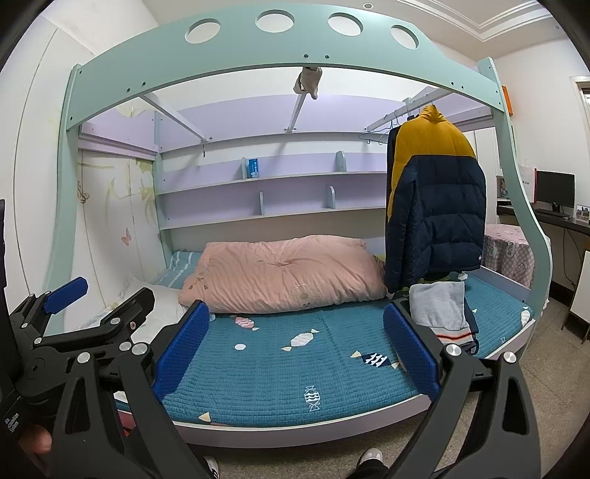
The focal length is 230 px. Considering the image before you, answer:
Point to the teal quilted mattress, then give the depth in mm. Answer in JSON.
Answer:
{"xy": [295, 369], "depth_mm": 643}

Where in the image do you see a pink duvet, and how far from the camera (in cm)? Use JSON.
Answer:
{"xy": [283, 273], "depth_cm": 100.0}

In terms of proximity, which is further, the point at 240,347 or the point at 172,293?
the point at 172,293

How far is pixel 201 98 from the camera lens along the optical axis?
4.076 ft

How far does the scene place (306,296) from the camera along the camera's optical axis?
945 mm

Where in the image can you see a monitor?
(555, 191)

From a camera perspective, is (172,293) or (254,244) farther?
(254,244)

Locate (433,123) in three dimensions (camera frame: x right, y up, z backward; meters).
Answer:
(0.580, 0.491, -0.734)

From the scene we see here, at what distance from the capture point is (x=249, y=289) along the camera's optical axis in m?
0.948

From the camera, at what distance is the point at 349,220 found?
1.508m

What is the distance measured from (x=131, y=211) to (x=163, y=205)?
0.365 m

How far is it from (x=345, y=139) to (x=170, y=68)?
1.230 m

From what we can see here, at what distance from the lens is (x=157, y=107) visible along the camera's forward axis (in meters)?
0.628

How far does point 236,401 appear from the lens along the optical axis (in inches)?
19.87

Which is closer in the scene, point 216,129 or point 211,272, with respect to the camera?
point 211,272

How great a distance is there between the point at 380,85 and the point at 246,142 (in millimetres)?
1091

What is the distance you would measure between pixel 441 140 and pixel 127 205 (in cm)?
154.8

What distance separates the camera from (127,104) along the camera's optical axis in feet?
2.765

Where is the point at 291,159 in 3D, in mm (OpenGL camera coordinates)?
(-20, 532, -1426)

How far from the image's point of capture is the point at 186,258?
4.638 feet
